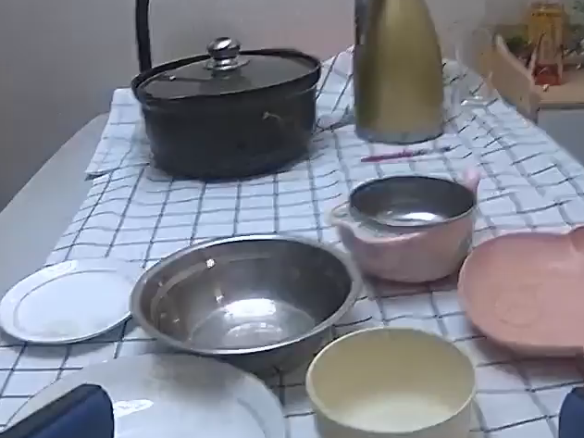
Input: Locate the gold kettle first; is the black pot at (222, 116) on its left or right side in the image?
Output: Left.
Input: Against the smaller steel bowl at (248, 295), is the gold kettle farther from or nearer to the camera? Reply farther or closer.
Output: Farther.
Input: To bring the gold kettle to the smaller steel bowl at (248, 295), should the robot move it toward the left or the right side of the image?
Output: Left.
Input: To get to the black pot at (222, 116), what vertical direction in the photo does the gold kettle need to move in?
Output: Down.
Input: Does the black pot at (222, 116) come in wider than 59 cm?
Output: No.
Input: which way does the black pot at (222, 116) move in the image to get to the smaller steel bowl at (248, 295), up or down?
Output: Down.
